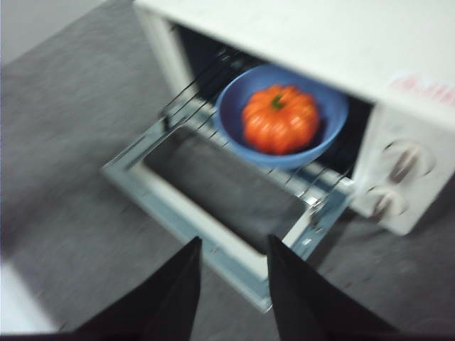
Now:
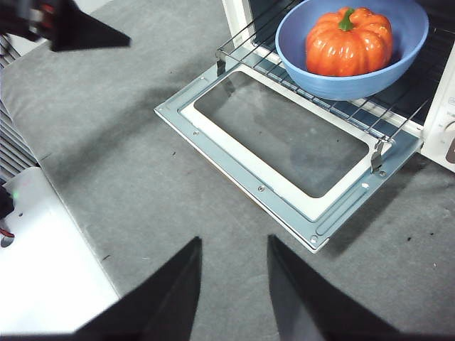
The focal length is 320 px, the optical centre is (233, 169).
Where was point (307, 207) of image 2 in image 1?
[256, 267]
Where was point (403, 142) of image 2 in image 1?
[335, 198]
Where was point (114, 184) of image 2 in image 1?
[63, 248]
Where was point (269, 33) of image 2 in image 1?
[212, 91]
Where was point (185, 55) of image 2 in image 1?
[129, 103]
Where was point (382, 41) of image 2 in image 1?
[309, 119]
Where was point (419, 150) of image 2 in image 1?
[350, 205]
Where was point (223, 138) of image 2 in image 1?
[174, 198]
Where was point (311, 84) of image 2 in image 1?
[252, 157]
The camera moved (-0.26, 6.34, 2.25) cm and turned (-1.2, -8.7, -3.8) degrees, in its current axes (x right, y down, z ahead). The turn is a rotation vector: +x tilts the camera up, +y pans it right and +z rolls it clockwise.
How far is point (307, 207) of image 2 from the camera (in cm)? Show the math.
Match in image 1: (256, 267)
Lens distortion: small
Without the rotation = (256, 267) rotated by (1.2, 8.7, 3.8) degrees = (299, 265)
Parallax in y = 265 − 207 = 58 px
Pixels from centre = 265 − 169 = 96 px
Depth = (focal length × move down − pixels from centre × move ahead) / parallax = (320 × 6.34 − 96 × 2.25) / 58 = (2028.8 − 216) / 58 = 1812.8 / 58 = 31.3 cm
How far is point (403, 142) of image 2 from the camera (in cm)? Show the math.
Match in image 1: (335, 198)
Lens distortion: small
Without the rotation = (335, 198) rotated by (1.2, 8.7, 3.8) degrees = (389, 202)
Parallax in y = 202 − 142 = 60 px
Pixels from centre = 202 − 169 = 33 px
Depth = (focal length × move down − pixels from centre × move ahead) / parallax = (320 × 6.34 − 33 × 2.25) / 60 = (2028.8 − 74.25) / 60 = 1954.55 / 60 = 32.6 cm
